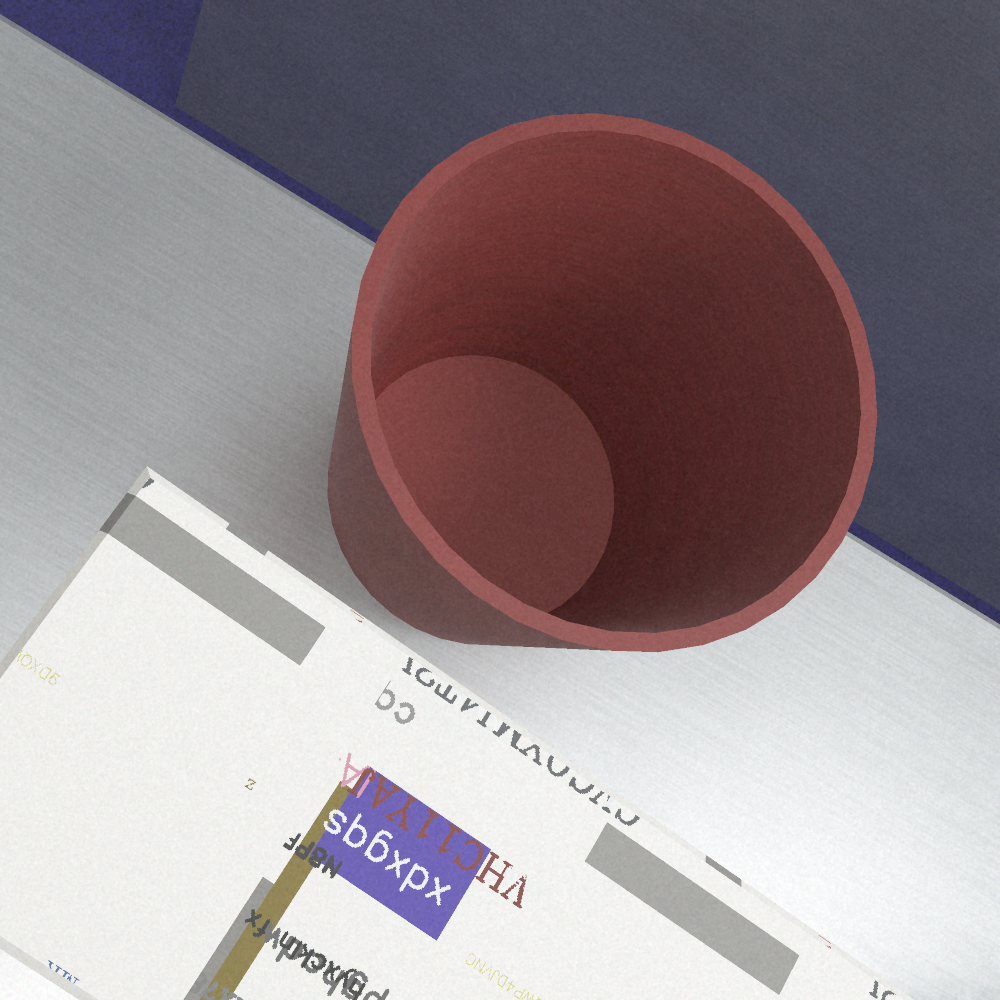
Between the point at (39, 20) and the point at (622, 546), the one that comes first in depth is the point at (622, 546).
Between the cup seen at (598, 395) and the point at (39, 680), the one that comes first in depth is the point at (39, 680).
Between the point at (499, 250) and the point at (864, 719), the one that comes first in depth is the point at (499, 250).
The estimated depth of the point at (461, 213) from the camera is 29.2 centimetres.
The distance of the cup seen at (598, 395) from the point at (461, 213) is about 7.2 centimetres.
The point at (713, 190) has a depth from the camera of 29.3 centimetres.
